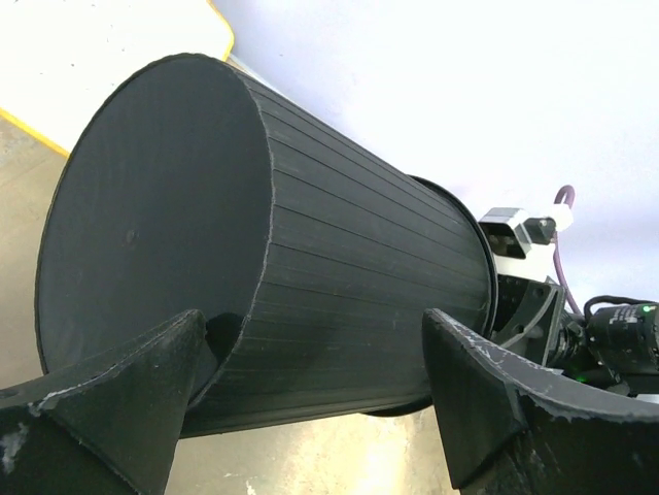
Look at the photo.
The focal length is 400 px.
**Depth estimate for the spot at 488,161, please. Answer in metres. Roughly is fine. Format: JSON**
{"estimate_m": 0.56}

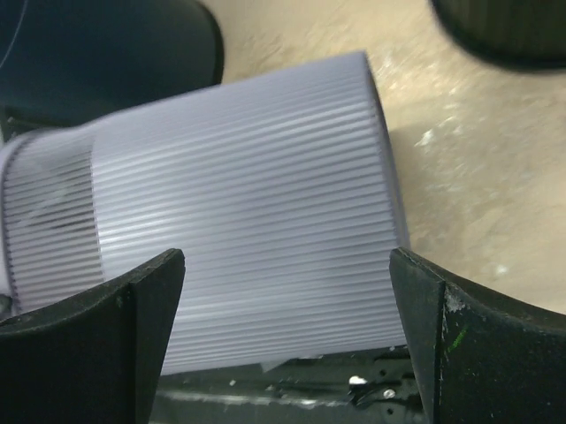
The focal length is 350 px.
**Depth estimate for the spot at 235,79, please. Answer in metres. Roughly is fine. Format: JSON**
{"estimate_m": 0.48}

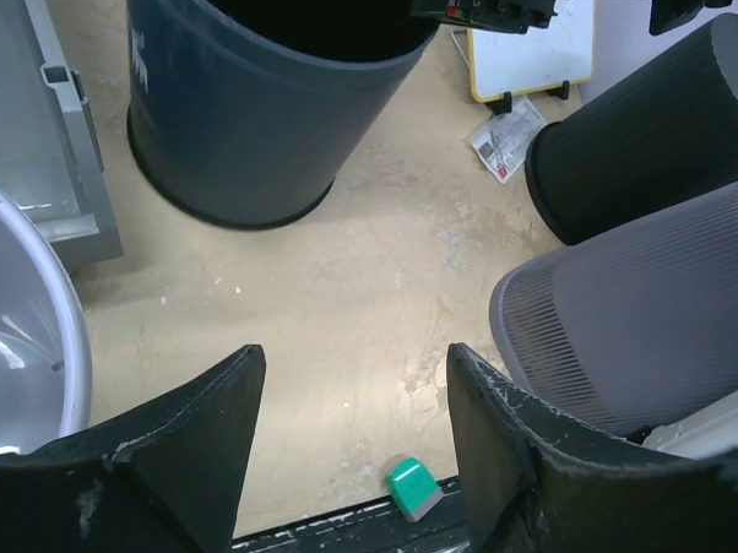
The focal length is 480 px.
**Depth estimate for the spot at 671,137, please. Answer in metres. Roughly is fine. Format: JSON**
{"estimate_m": 0.53}

